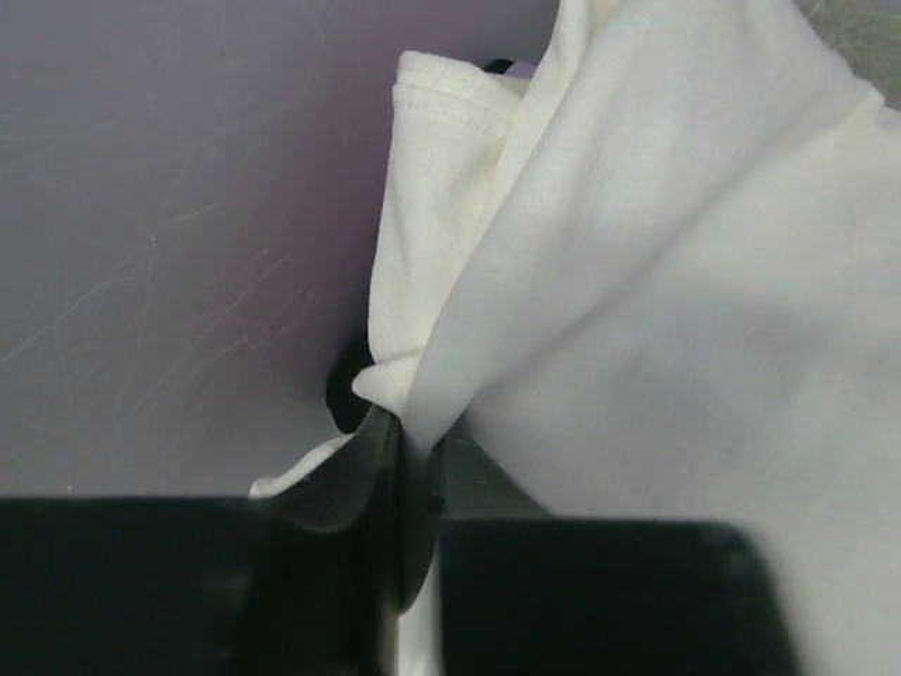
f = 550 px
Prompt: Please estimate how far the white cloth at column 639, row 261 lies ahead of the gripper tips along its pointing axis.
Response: 1.3 inches.

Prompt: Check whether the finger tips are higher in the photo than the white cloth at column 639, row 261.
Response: No.

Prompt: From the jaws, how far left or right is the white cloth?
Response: Right: 2.3 inches.

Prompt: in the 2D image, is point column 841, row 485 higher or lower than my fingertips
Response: Lower.

